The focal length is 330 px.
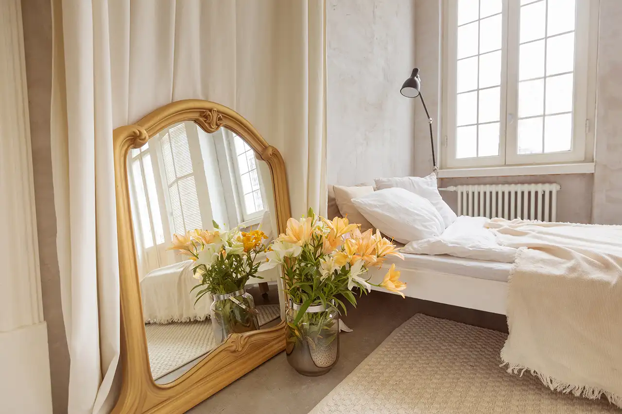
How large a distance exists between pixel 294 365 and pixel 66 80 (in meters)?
1.15

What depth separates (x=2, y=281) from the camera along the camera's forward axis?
82 cm

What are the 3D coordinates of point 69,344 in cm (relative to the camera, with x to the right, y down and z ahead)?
(-61, 35, 82)

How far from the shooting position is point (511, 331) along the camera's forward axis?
45.4 inches

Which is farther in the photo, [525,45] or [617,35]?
[525,45]

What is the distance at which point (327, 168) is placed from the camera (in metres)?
1.91

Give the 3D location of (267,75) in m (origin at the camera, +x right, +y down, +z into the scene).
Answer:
(-0.20, -0.61, 1.50)

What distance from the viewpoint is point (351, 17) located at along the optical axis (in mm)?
2203

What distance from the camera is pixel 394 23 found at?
9.20 feet

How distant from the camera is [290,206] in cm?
154

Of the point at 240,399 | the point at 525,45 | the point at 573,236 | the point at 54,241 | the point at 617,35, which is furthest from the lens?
the point at 525,45

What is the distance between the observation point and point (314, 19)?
154cm

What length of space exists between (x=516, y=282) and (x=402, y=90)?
1.71m

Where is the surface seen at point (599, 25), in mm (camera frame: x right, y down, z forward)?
(2140, -1347, 2410)

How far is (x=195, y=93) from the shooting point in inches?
47.1

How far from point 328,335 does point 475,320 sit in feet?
3.14

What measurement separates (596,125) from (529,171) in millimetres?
525

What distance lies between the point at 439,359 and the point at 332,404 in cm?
54

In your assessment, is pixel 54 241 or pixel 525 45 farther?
pixel 525 45

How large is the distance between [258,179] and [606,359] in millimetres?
1350

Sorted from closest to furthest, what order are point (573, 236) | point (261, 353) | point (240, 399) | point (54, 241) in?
1. point (54, 241)
2. point (240, 399)
3. point (261, 353)
4. point (573, 236)

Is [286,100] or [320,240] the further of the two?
[286,100]

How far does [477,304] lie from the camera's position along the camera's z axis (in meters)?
1.28
